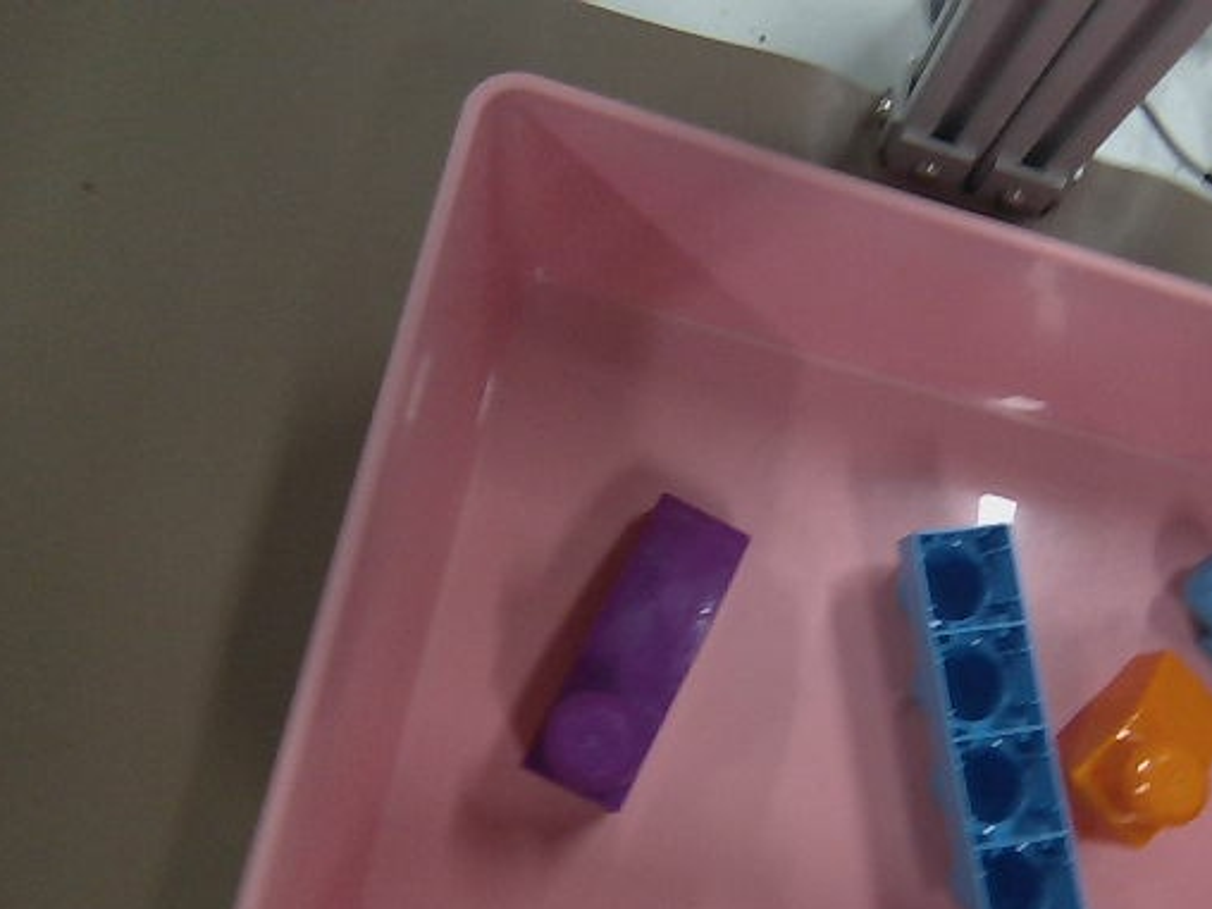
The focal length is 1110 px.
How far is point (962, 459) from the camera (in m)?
0.393
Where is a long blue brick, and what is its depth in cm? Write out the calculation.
Position in the image: (993, 738)
Edge pixels: (939, 749), (1049, 727)
Size in the image = √((1049 − 939)² + (749 − 727)²) = 112 px
Actual size ≈ 3.4 cm
Depth = focal length × actual size / size in the image = 1110 × 3.4 / 112 = 33.7 cm
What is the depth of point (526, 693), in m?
0.349
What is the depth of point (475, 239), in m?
0.296
